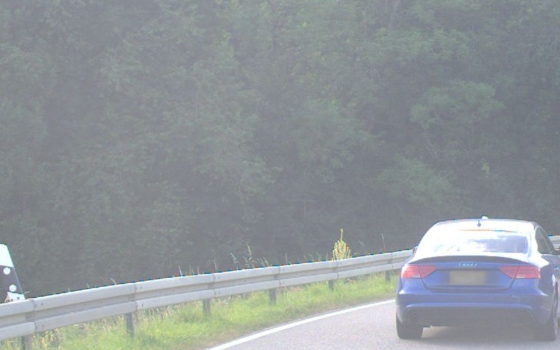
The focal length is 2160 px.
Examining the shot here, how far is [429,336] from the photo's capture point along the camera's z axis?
940 inches

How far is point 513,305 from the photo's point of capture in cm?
2294

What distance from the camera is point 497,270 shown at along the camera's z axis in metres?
23.1

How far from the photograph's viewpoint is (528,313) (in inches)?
904

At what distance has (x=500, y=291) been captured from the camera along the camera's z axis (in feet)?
75.5
